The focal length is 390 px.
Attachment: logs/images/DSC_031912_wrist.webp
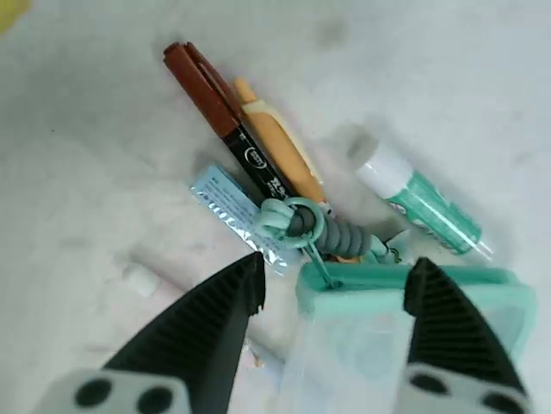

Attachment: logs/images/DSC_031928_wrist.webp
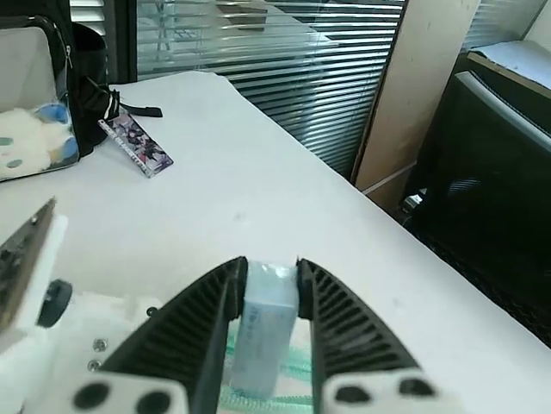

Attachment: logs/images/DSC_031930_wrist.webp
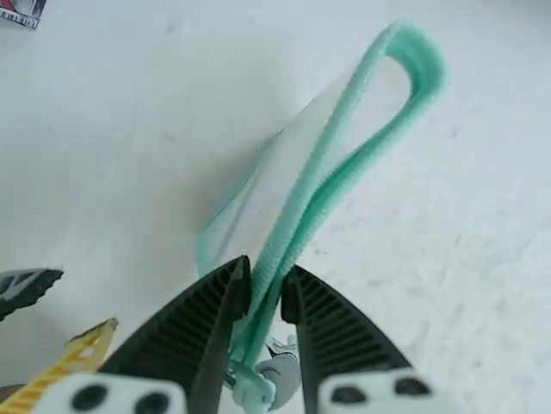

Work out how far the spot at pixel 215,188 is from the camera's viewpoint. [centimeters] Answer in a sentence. The range from the camera to the spot at pixel 215,188 is 32.3 centimetres.
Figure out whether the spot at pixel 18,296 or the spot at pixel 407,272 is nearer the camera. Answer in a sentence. Comparing how far the spot at pixel 407,272 and the spot at pixel 18,296 are from the camera, the nearer is the spot at pixel 18,296.
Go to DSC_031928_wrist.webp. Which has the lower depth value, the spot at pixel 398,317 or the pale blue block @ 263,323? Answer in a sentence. Measured from the camera, the closer of the spot at pixel 398,317 and the pale blue block @ 263,323 is the pale blue block @ 263,323.
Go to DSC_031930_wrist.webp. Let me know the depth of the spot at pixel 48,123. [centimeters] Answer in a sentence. The spot at pixel 48,123 has a depth from the camera of 34.3 centimetres.
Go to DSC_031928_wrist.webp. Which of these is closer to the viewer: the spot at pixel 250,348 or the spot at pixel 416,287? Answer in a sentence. Comparing the spot at pixel 250,348 and the spot at pixel 416,287, the smaller distance from the camera belongs to the spot at pixel 250,348.
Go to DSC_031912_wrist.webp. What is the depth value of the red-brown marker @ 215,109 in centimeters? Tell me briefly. The depth of the red-brown marker @ 215,109 is 16.7 centimetres.
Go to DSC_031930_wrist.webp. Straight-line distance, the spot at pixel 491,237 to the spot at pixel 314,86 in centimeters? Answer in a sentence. Measured point to point, the spot at pixel 491,237 and the spot at pixel 314,86 are 18.8 centimetres apart.
